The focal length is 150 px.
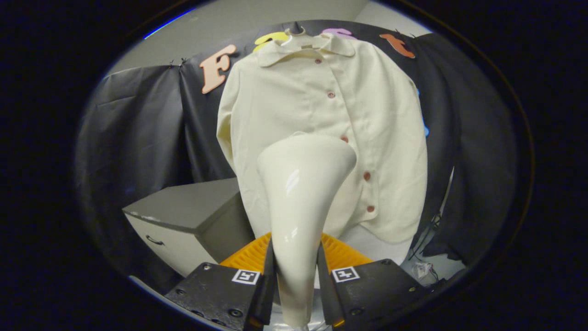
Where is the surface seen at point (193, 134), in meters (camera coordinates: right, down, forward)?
(-0.538, -0.223, 0.626)

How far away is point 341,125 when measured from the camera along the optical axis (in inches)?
9.52

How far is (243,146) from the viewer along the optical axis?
26.4 centimetres

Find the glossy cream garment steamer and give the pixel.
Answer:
(301, 198)

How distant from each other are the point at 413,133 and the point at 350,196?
20.3cm

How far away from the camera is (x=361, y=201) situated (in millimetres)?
259

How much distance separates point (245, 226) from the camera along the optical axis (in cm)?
30.6

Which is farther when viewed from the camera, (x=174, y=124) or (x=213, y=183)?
(x=174, y=124)

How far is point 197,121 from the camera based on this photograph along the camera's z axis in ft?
1.975

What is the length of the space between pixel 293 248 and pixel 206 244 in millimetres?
181

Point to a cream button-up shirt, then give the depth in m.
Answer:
(294, 105), 0.239 m

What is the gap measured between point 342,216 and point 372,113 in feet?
0.746

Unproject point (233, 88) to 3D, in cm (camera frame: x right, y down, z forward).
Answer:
(-13.0, -19.5, 24.4)

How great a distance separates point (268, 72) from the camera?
22.5cm

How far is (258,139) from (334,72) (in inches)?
8.37

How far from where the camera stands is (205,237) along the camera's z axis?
0.607 ft

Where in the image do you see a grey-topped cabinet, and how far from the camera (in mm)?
(183, 211), 231 mm

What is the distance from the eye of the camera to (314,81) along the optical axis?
0.227m

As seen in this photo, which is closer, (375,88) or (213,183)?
(375,88)
